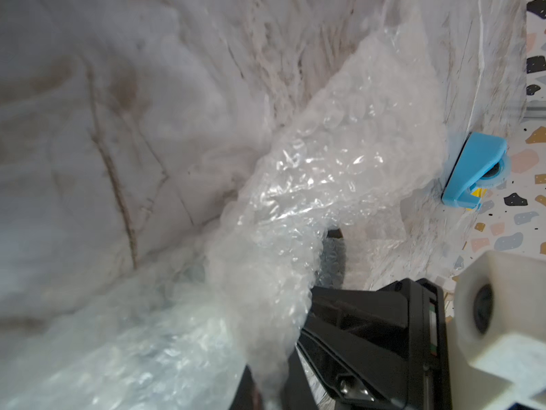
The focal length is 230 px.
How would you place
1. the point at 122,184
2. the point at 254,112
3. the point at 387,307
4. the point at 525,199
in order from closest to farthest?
the point at 122,184 → the point at 254,112 → the point at 387,307 → the point at 525,199

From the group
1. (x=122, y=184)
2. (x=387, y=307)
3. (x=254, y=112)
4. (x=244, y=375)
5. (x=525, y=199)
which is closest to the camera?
(x=244, y=375)

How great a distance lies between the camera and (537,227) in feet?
1.727

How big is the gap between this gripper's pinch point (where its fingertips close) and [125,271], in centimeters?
7.1

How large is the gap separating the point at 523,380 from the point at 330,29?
0.520 ft

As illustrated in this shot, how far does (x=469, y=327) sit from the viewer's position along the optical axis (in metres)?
0.083

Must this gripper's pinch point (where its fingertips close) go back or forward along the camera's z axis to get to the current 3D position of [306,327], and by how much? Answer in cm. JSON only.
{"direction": "forward", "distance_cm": 2.7}

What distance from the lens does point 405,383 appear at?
0.113 metres

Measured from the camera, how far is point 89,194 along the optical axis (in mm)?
85

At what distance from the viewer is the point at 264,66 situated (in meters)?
0.110

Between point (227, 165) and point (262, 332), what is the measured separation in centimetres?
7.2

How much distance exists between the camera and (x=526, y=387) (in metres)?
0.070

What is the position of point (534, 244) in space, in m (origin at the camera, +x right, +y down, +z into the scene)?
(0.619, 0.087, 0.526)

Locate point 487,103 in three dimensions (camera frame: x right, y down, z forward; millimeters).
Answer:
(314, -138, 331)

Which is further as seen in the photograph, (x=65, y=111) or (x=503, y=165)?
(x=503, y=165)

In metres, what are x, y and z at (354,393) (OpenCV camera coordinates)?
(0.043, 0.094, 0.119)

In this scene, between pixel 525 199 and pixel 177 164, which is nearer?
pixel 177 164

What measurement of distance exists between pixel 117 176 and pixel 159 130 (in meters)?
0.023

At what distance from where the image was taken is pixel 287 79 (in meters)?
0.119

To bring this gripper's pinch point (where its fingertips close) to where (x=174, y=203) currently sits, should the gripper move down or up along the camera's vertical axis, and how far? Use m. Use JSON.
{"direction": "up", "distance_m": 0.052}

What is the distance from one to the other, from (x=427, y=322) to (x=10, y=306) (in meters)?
0.196

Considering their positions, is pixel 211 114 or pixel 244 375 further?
pixel 211 114

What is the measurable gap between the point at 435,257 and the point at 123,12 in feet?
1.794

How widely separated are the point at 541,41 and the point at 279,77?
1.812 feet

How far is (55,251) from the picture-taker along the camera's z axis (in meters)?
0.084

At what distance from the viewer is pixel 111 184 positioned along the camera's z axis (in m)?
0.088

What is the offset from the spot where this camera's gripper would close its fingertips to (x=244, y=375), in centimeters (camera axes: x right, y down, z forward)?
(-1.1, -0.3, -2.5)
